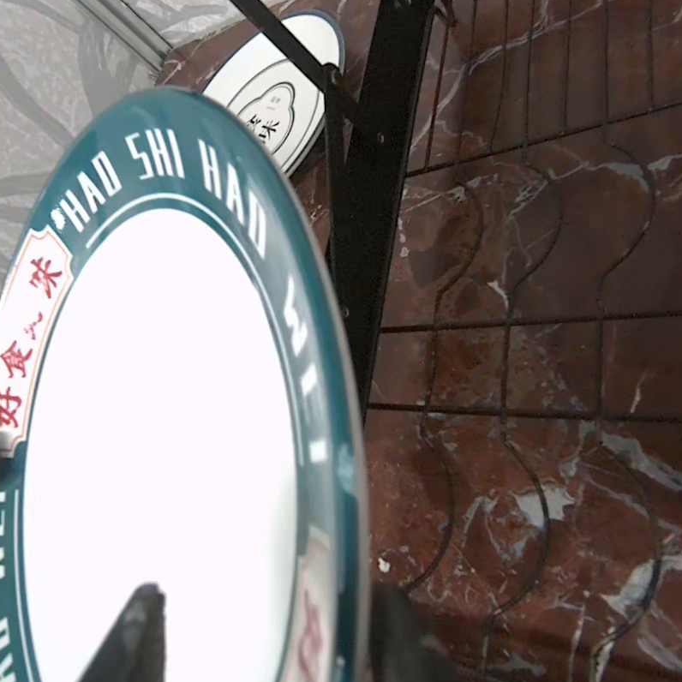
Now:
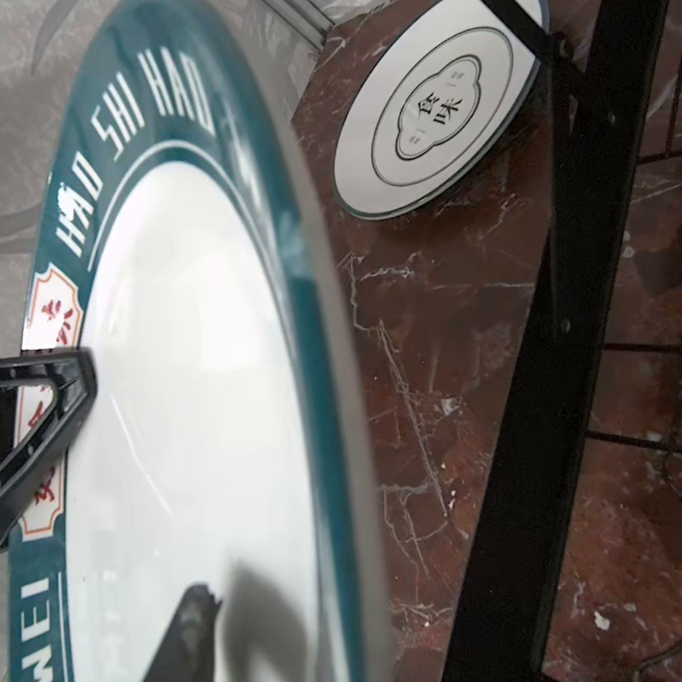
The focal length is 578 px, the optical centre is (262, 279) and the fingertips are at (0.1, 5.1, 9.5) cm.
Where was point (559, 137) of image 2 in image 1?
[335, 156]
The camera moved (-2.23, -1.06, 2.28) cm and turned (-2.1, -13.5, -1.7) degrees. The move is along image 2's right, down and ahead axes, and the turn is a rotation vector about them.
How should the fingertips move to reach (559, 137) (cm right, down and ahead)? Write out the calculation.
Same point in image 1: (335, 156)
Lens distortion: small
Without the rotation = (335, 156) rotated by (2.1, 13.5, 1.7) degrees = (486, 130)
Disparity in x = 486 - 559 = -73 px
Pixels from centre = 486 - 262 = 224 px
Depth = (focal length * move right - pixels from centre * move ahead) / disparity = (578 * (-2.23) - 224 * 2.28) / (-73) = (-1288.94 - 510.72) / (-73) = -1799.66 / (-73) = 24.7 cm
Right of the camera ~ 12.7 cm
Down from the camera ~ -5.7 cm
From the fingertips = (right, down, depth) - fingertips = (12.7, -5.7, 24.7) - (0.1, 5.1, 9.5) = (12.6, -10.8, 15.2) cm
Would the fingertips close on that exact spot? no
